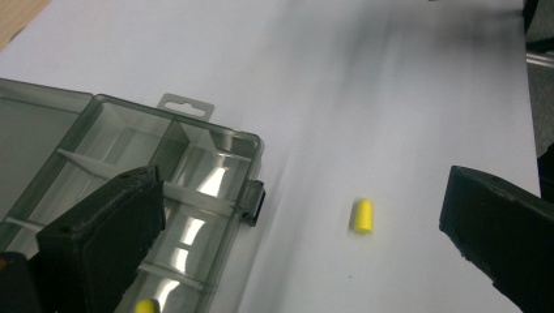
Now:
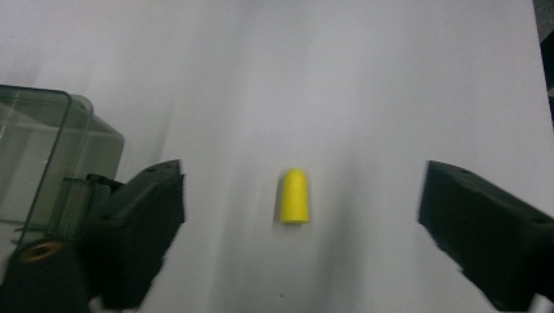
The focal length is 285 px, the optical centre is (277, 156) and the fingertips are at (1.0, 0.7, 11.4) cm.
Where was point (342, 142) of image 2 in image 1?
[395, 184]
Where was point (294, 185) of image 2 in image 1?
[364, 206]
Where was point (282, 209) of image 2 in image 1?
[355, 221]
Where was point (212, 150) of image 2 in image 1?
[312, 180]
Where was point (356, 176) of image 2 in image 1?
[402, 205]
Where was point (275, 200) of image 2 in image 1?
[349, 216]
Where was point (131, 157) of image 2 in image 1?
[262, 177]
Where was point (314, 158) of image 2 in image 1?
[376, 192]
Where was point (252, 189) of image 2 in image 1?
[336, 207]
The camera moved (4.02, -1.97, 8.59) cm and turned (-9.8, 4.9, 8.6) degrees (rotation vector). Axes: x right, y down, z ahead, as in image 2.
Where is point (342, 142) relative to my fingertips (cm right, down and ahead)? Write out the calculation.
In image 1: (395, 184)
Lens distortion: small
Corrected for the turn = (395, 184) rotated by (9.8, -4.9, -8.6) degrees = (367, 119)
Shift in x = 367 - 342 = 25 px
Pixels from centre = 367 - 277 = 90 px
Depth = (focal length × move right - pixels from centre × move ahead) / shift = (285 × 4.02 - 90 × 8.59) / 25 = (1145.7 - 773.1) / 25 = 372.6 / 25 = 14.9 cm
Right of the camera = (x - centre x) × depth / focal length = (342 - 277) × 14.9 / 285 = 3.4 cm
Down from the camera = (y - centre y) × depth / focal length = (142 - 156) × 14.9 / 285 = -0.7 cm
Offset = (right, down, depth) - fingertips = (3.4, -0.7, 14.9) - (1.0, 0.7, 11.4) = (2.4, -1.4, 3.5) cm
Between the fingers? no
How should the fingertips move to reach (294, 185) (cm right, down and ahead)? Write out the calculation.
In image 1: (364, 206)
Lens distortion: small
Corrected for the turn = (364, 206) rotated by (9.8, -4.9, -8.6) degrees = (340, 145)
Shift in x = 340 - 294 = 46 px
Pixels from centre = 340 - 277 = 63 px
Depth = (focal length × move right - pixels from centre × move ahead) / shift = (285 × 4.02 - 63 × 8.59) / 46 = (1145.7 - 541.17) / 46 = 604.53 / 46 = 13.1 cm
Right of the camera = (x - centre x) × depth / focal length = (294 - 277) × 13.1 / 285 = 0.8 cm
Down from the camera = (y - centre y) × depth / focal length = (185 - 156) × 13.1 / 285 = 1.3 cm
Offset = (right, down, depth) - fingertips = (0.8, 1.3, 13.1) - (1.0, 0.7, 11.4) = (-0.2, 0.6, 1.7) cm
Between the fingers? no
